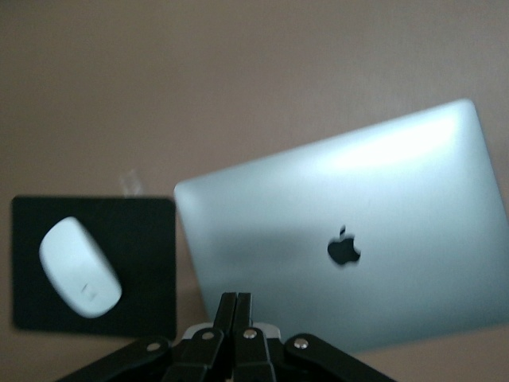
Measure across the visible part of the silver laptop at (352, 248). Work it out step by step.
True size ≈ 20.9 cm
Endpoints: (321, 141), (380, 346)
Size in pixels = √((380 − 321)² + (346 − 141)²) = 213 px
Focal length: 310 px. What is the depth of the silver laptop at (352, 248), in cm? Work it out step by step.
Depth = focal length × true size / size in pixels = 310 × 20.9 / 213 = 30.4 cm
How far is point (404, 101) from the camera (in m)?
0.30
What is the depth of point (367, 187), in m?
0.30
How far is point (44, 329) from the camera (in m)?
0.36
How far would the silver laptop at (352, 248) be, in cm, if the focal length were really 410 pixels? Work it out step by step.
Depth = focal length × true size / size in pixels = 410 × 20.9 / 213 = 40.2 cm
